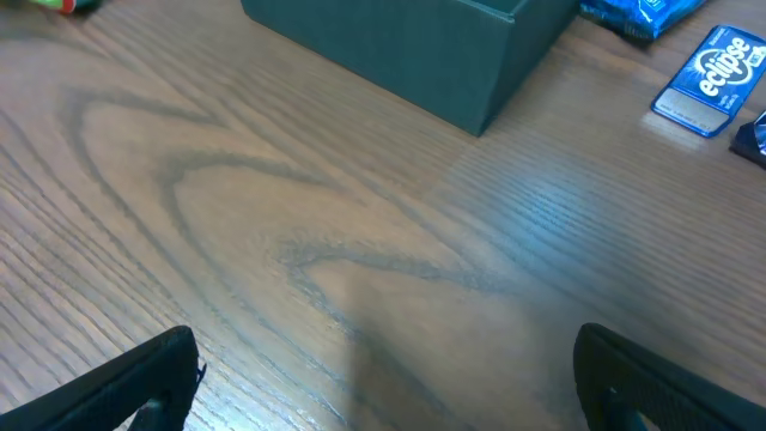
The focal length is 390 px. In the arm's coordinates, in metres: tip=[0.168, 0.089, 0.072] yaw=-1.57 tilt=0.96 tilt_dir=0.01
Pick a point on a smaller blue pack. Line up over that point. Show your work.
Smaller blue pack: at (700, 101)
Spot straight below the gripper: (382, 393)
Gap right in the image ≈ 0.185 m
Gap up in the image ≈ 0.152 m
Image right, in the arm's axes = (cos(yaw), sin(yaw)) = (cos(-1.57), sin(-1.57)) = (0.001, -1.000)
Image up, in the arm's axes = (-sin(yaw), cos(yaw)) = (1.000, 0.001)
Move = gap right × image right + gap up × image up = 0.185 × (0.001, -1.000) + 0.152 × (1.000, 0.001) = (0.152, -0.185) m
Goal = tip + move = (0.168, 0.089) + (0.152, -0.185) = (0.320, -0.096) m
Distance to move = √(0.152² + (-0.185)²) = 0.239 m
Lined up before the move (within 0.02 m)? 0.239 ≥ 0.02, so no
